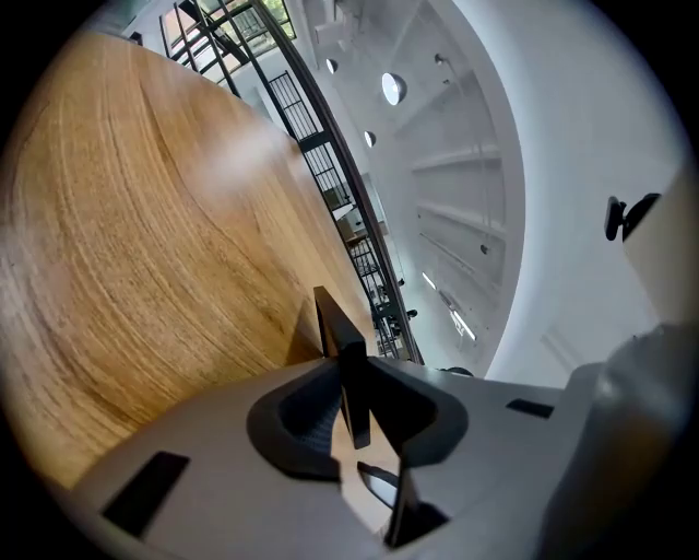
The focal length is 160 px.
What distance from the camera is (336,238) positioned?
2.478 feet

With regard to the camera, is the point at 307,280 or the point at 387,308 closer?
the point at 307,280

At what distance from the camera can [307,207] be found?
1.477 feet

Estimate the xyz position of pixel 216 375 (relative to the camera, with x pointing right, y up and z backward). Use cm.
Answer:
(-9.1, -6.7, -8.4)

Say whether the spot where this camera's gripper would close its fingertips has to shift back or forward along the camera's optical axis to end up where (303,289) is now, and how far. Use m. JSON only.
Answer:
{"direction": "forward", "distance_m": 0.150}

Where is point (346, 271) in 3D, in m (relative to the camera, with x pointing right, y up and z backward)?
(-0.013, 0.027, -0.697)

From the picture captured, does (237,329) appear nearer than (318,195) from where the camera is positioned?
Yes

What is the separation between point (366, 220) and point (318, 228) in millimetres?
517

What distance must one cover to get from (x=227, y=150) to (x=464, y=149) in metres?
4.131

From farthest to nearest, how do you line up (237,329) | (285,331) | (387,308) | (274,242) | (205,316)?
(387,308) > (274,242) > (285,331) > (237,329) > (205,316)

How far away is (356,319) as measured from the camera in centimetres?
55.5

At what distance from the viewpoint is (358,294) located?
78.6 cm

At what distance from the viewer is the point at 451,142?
103.30 inches

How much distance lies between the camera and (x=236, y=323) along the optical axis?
4.70 inches

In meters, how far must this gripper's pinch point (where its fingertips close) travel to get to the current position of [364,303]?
0.756

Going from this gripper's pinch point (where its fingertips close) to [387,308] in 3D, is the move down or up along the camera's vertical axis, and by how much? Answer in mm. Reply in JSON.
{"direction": "down", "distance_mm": 200}

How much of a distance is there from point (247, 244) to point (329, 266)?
0.999 feet

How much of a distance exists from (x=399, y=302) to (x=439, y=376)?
1.228 metres

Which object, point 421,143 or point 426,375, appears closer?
point 426,375

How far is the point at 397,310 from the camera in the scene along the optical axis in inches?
51.16

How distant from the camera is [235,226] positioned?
152 mm

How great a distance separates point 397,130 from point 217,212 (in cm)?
588.0

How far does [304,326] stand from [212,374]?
0.468 ft

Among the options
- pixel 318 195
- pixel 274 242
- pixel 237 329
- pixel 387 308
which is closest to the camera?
pixel 237 329

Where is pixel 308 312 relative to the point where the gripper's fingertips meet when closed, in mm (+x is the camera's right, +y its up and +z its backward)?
(-73, 0, -141)

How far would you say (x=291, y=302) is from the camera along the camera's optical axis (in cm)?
21.3

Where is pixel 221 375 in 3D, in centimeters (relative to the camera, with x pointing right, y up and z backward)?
(-9.0, -6.8, -8.7)
